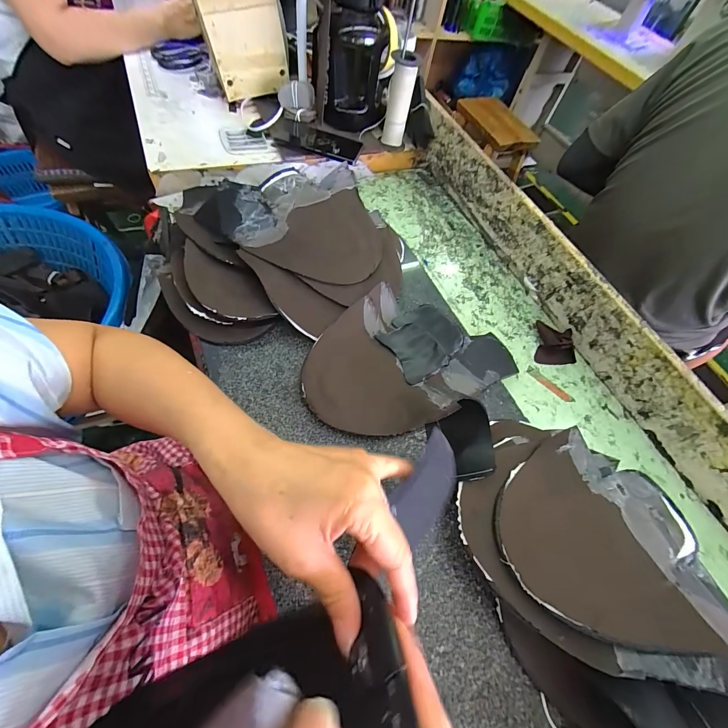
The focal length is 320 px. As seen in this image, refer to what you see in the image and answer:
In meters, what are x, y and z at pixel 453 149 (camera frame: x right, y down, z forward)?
(0.178, -0.424, 0.641)

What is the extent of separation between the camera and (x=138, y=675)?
0.669ft

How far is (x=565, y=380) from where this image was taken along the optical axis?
48.5cm

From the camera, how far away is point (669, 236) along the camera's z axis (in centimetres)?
65.0

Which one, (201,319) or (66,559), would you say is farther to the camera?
(201,319)

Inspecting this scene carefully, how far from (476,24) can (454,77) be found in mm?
268

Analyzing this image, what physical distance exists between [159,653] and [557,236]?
65.1 centimetres

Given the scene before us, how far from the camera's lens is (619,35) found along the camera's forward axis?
145.5cm

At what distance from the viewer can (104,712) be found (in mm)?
179

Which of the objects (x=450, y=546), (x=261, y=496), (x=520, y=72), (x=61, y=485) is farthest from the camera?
(x=520, y=72)

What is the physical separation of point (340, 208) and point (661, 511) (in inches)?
19.64

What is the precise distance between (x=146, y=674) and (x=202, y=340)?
11.72 inches

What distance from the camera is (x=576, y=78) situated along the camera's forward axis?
71.38 inches

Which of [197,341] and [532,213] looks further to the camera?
[532,213]

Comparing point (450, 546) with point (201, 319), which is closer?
point (450, 546)

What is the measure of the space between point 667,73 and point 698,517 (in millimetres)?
778

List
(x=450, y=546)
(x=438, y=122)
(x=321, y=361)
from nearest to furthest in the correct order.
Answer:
(x=450, y=546)
(x=321, y=361)
(x=438, y=122)

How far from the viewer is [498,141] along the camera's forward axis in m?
1.400

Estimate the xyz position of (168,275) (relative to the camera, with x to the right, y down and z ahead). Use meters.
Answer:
(-0.260, -0.117, 0.430)

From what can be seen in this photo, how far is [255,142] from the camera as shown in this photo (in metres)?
0.621

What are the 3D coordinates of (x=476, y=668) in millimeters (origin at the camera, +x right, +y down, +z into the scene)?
(97, 262, 279)

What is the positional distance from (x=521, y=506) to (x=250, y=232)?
437mm

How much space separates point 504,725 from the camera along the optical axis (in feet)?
0.865
